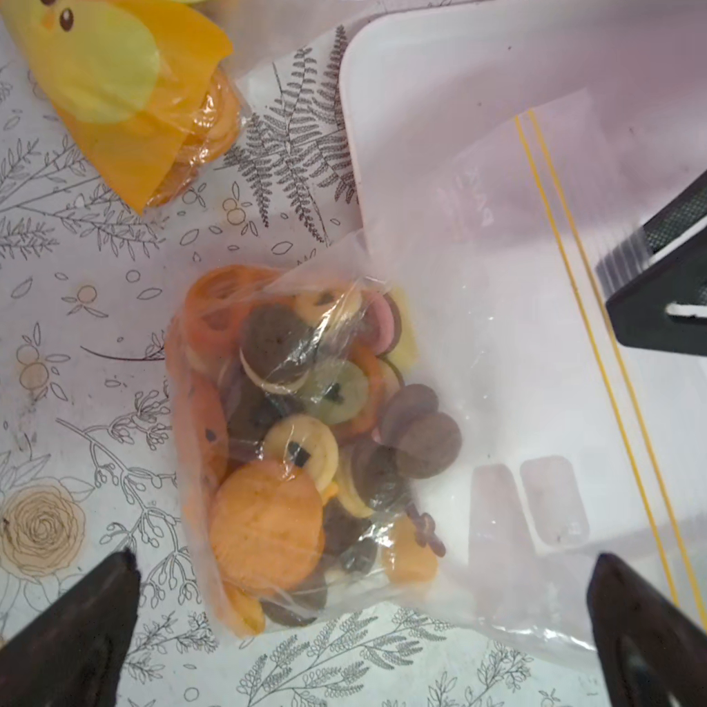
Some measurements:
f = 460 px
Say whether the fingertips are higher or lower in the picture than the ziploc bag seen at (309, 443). Lower.
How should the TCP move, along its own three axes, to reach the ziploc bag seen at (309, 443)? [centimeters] Left 2 centimeters, down 3 centimeters, forward 7 centimeters.
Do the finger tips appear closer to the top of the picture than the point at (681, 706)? Yep.
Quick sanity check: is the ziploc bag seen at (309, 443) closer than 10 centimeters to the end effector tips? Yep.
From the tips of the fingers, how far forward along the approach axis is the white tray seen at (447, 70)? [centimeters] 20 centimeters.
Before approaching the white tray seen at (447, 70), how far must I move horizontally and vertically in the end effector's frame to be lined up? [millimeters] Right 41 millimeters, up 83 millimeters.
